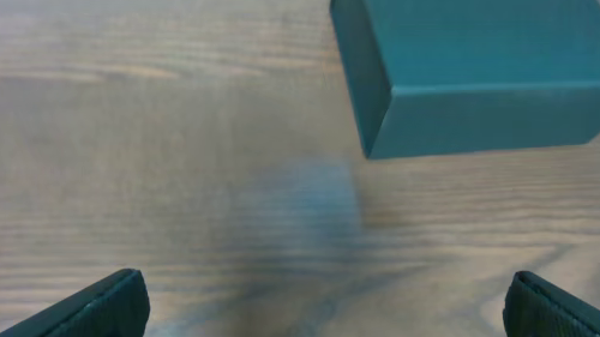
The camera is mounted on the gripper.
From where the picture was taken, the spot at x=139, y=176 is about 29 centimeters away.
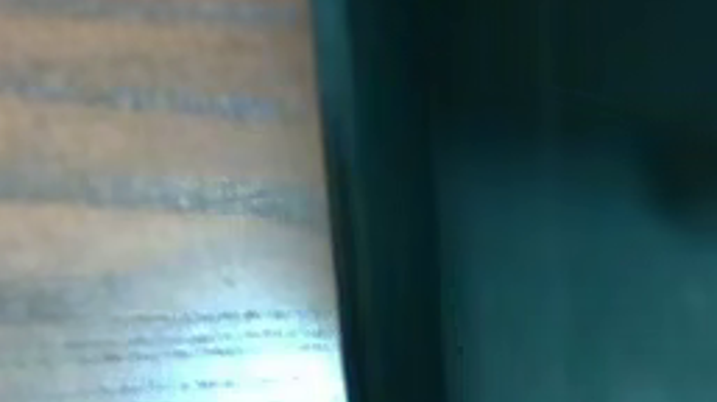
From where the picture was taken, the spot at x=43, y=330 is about 15 centimeters away.
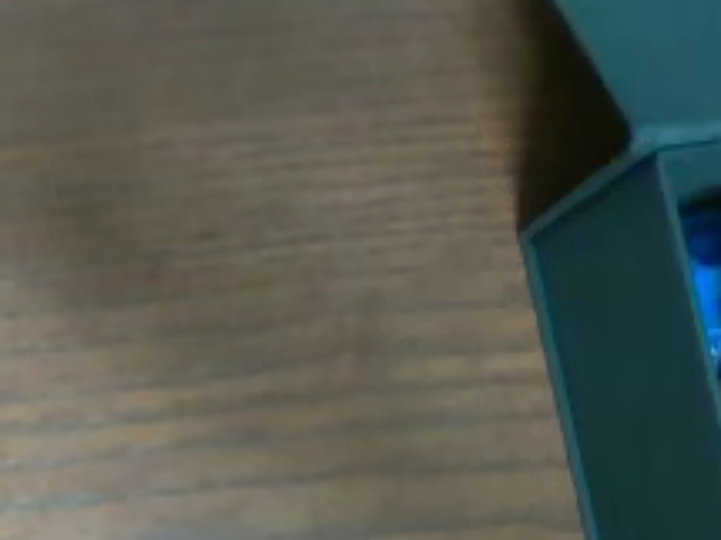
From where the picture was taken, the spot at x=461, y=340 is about 31 centimeters away.
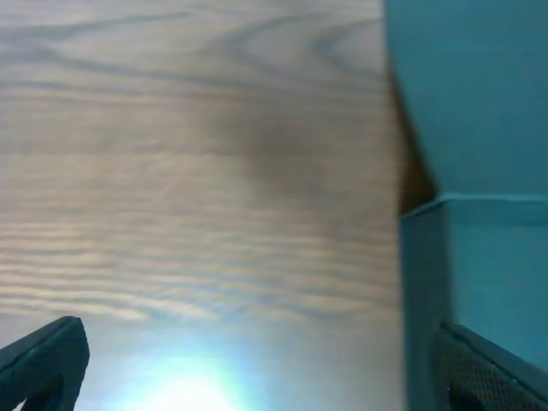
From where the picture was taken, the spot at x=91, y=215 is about 32 centimeters away.
